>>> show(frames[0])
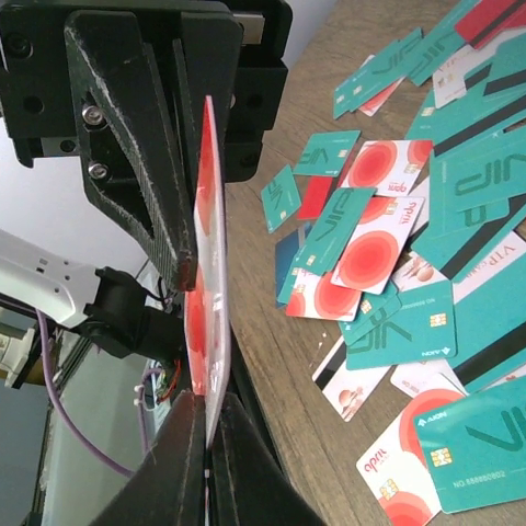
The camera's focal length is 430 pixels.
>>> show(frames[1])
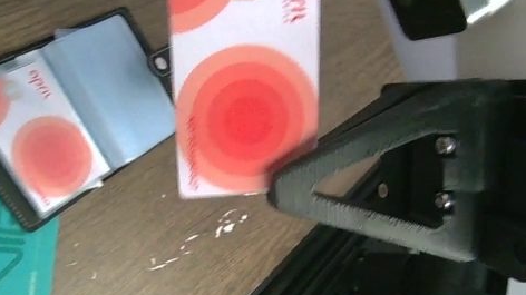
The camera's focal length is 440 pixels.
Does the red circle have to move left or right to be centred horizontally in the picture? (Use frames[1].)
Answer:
Right.
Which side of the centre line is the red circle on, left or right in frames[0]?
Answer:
Right.
